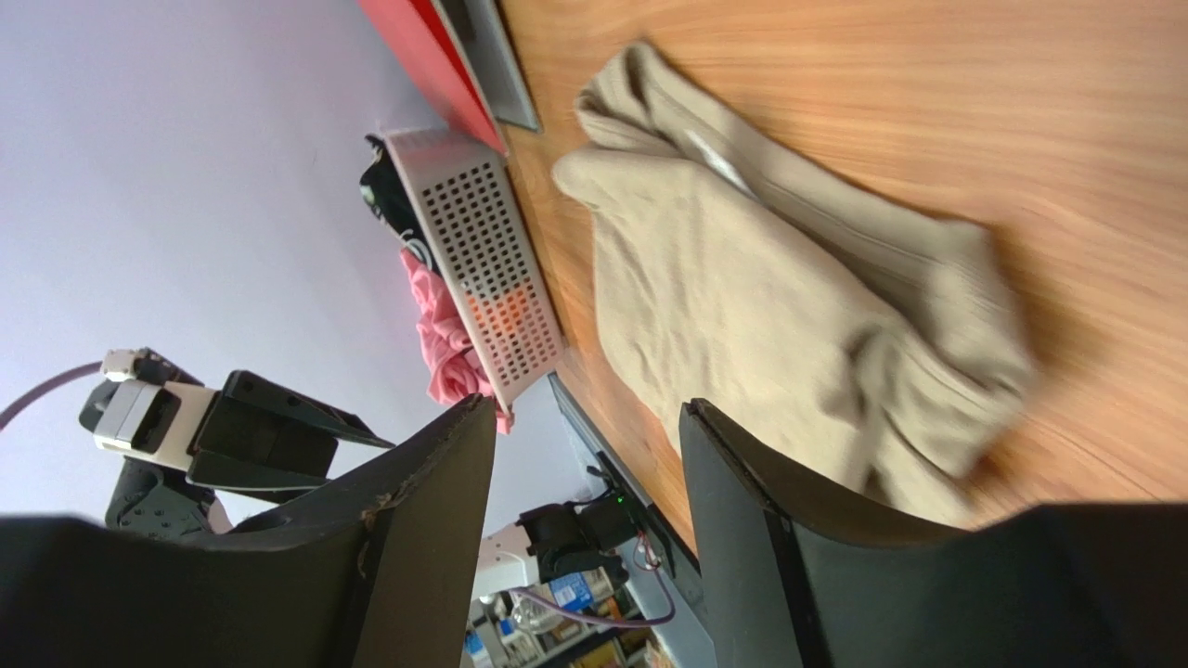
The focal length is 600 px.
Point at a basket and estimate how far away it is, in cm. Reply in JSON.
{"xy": [451, 170], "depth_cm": 59.7}
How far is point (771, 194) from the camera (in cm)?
23.0
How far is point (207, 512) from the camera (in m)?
0.498
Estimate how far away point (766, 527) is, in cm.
7.5
